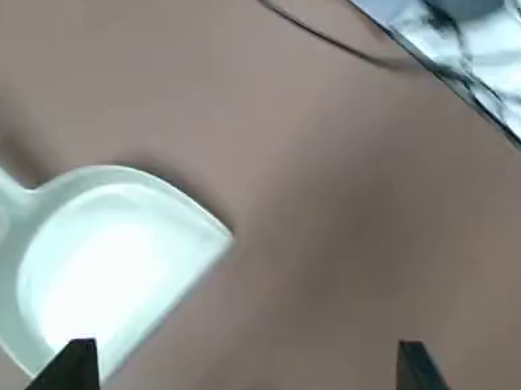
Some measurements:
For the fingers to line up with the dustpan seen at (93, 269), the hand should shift one hundred ninety millimetres to the left.
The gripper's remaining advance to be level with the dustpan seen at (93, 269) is three hundred sixty-three millimetres.
